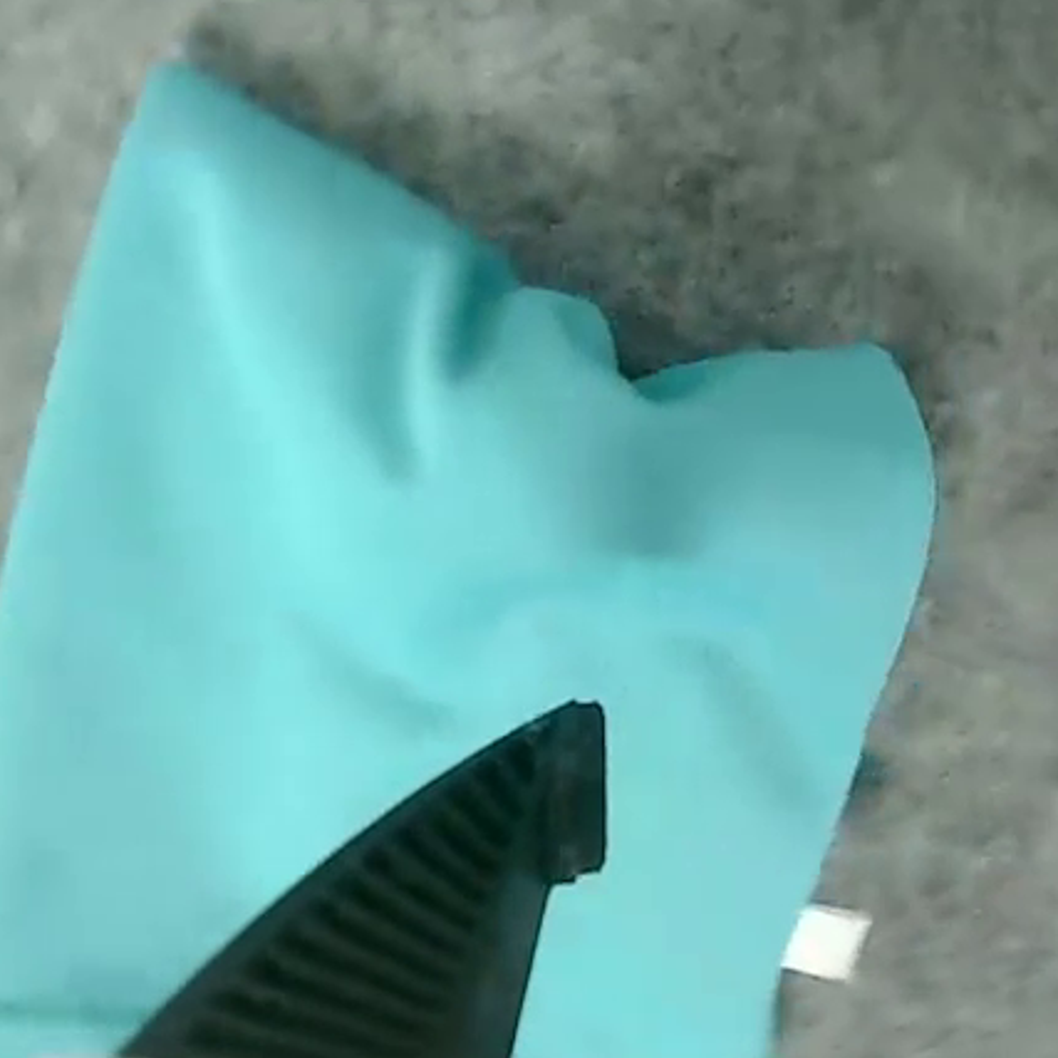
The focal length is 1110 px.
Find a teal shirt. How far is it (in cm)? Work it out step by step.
Position in the image: (415, 583)
Opposite edges: (1, 576), (846, 801)
Size in pixels = √((846 - 1)² + (801 - 576)²) = 874 px
Physical size ≈ 14.2 cm
Depth = focal length × physical size / size in pixels = 1110 × 14.2 / 874 = 18.0 cm
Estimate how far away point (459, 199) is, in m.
0.170
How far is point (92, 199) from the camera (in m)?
0.173
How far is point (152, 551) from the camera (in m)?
0.180
